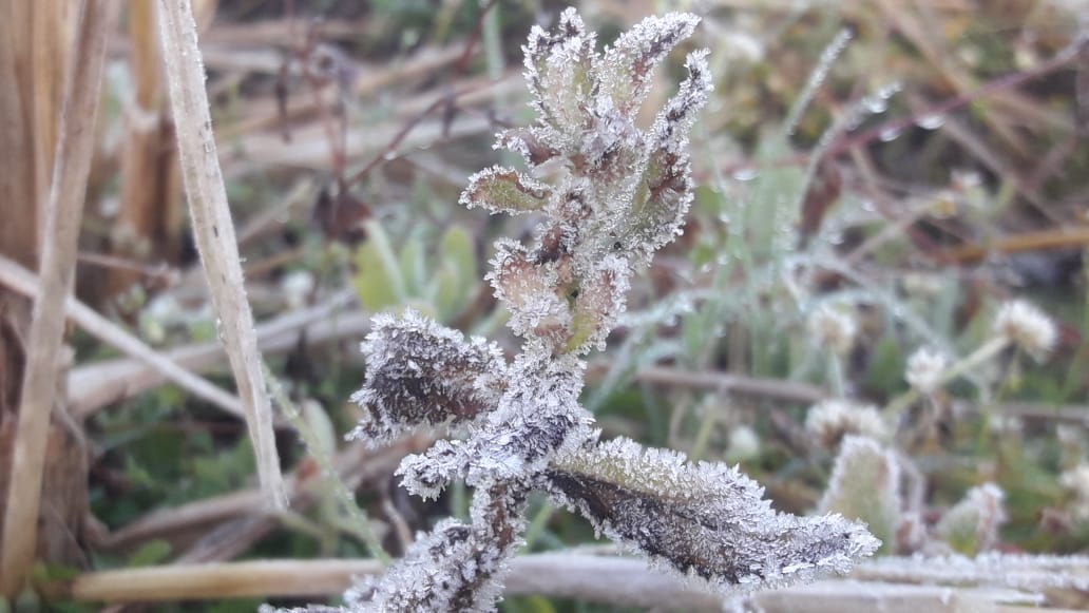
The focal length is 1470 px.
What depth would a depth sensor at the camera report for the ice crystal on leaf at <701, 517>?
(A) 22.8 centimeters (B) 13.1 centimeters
(B)
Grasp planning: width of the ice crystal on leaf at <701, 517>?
1.0 centimeters
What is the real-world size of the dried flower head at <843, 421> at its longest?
1.1 centimeters
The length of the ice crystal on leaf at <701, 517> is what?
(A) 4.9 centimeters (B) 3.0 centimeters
(B)
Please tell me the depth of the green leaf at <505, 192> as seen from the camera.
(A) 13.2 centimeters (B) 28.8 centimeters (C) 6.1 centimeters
(A)
